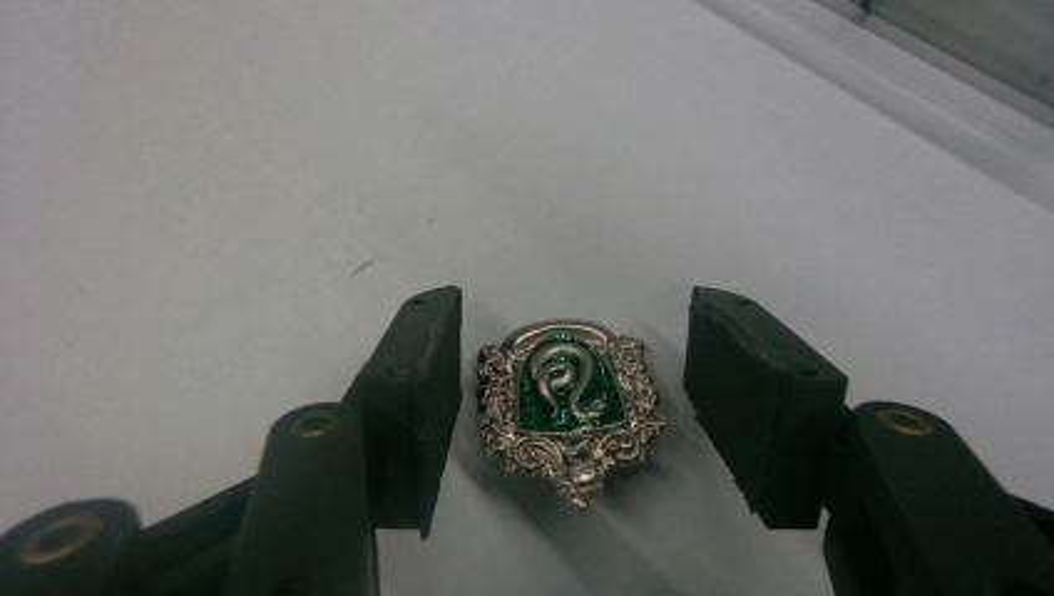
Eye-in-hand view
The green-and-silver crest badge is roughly 1.2 inches across.
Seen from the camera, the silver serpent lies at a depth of 4.1 inches.
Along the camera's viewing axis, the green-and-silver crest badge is 3.9 inches out.
